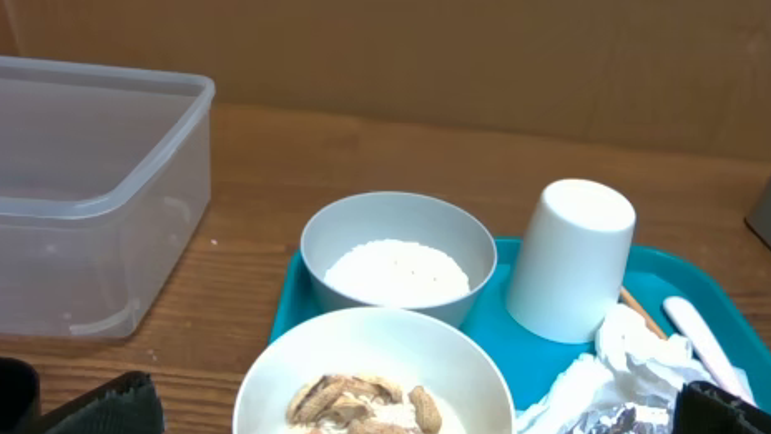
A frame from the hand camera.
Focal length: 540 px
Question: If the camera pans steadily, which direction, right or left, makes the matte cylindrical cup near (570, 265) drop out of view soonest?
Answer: Left

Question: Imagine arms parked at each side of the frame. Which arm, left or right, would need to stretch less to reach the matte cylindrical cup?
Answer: Right

